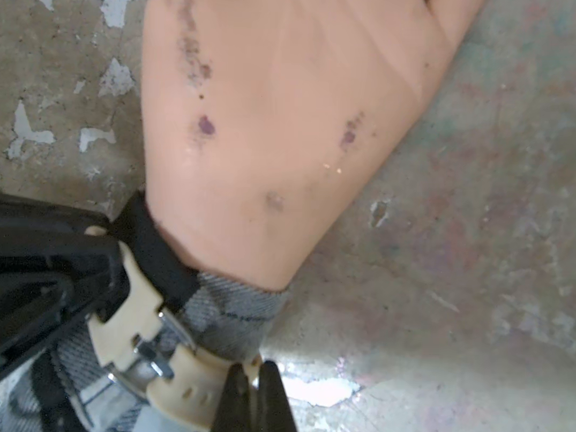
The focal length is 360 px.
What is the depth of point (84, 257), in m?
0.090
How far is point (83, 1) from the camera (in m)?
0.146
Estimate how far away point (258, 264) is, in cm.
10.1
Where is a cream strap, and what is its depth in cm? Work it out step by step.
Position in the image: (181, 392)
Edges: (115, 381), (179, 322)
Size in pixels = √((179 - 115)² + (381 - 322)²) = 87 px
True size ≈ 2.3 cm
Distance from the camera = focal length · true size / size in pixels = 360 · 2.3 / 87 = 9.5 cm
